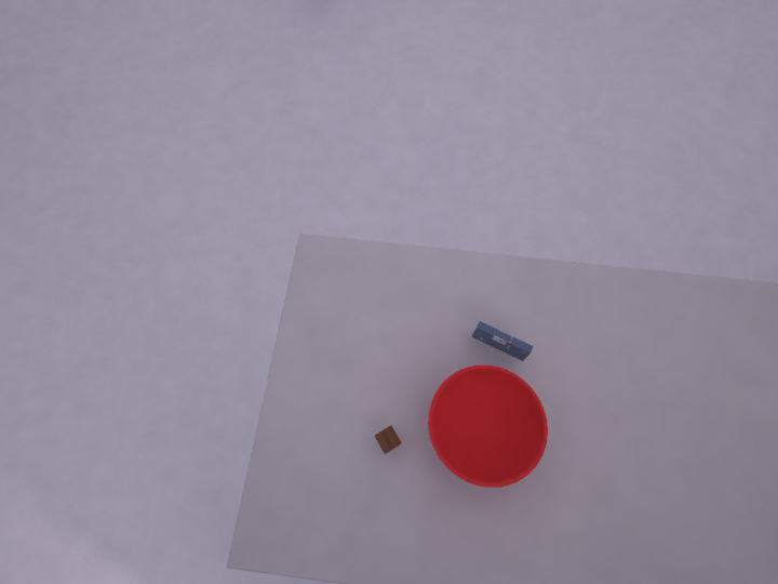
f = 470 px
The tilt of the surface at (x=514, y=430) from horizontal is 29°.
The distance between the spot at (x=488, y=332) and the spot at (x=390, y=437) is 21.0 centimeters.
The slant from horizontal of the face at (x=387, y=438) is 0°.
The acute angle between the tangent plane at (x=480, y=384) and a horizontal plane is 41°.
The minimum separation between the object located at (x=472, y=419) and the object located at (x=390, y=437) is 4.3 centimeters.
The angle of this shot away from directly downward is 23°.
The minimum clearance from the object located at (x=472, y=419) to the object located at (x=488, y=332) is 4.3 centimeters.
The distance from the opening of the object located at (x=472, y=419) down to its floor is 5.3 centimeters.
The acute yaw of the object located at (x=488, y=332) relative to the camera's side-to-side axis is 27°.
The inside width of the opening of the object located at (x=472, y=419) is 15.3 centimeters.
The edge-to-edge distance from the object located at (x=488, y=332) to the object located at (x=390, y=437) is 19.0 centimeters.
